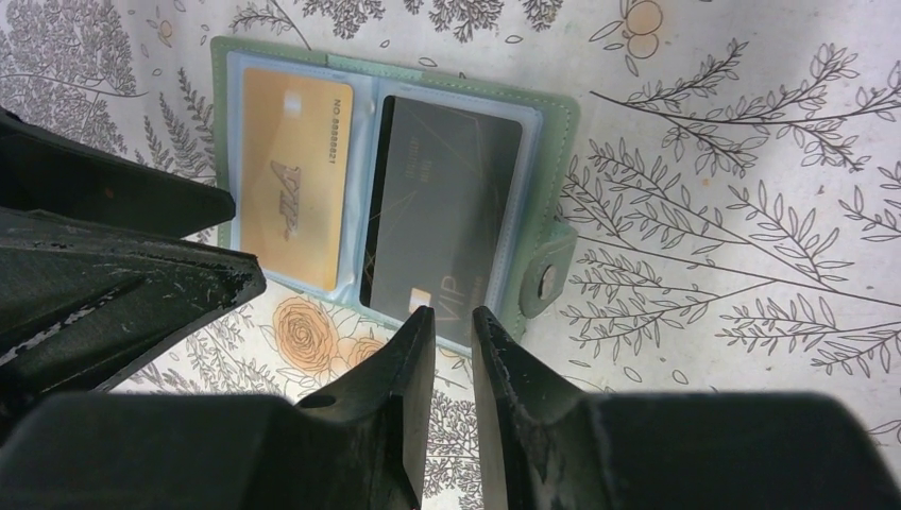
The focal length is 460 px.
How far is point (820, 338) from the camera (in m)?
0.139
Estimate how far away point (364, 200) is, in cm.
18.0
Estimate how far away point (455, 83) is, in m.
0.164
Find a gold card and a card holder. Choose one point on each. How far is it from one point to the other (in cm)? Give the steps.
Gold card: at (299, 108), depth: about 18.2 cm
Card holder: at (395, 164), depth: about 17.1 cm
Difference across the image: about 4.7 cm
Depth difference = 18.2 - 17.1 = 1.1 cm
Straight-line distance = sqrt(difference across the image^2 + depth difference^2) = sqrt(4.7^2 + 1.1^2) = 4.8 cm
